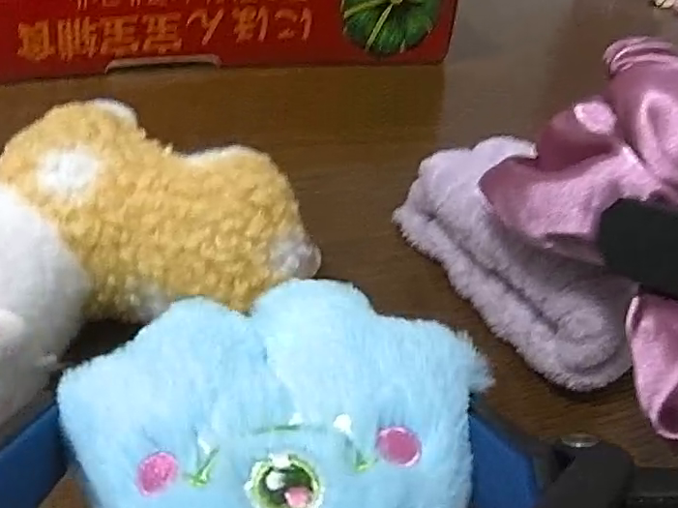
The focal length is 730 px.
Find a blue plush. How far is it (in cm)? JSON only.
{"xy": [267, 434], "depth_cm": 12.0}
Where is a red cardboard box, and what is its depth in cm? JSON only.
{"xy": [160, 19], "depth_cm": 35.9}
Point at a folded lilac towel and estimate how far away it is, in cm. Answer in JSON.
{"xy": [498, 267], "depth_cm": 21.7}
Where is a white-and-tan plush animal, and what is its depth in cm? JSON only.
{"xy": [73, 242], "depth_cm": 19.4}
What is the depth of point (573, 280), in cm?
19.3
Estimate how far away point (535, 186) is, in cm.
18.3
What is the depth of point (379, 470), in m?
0.118
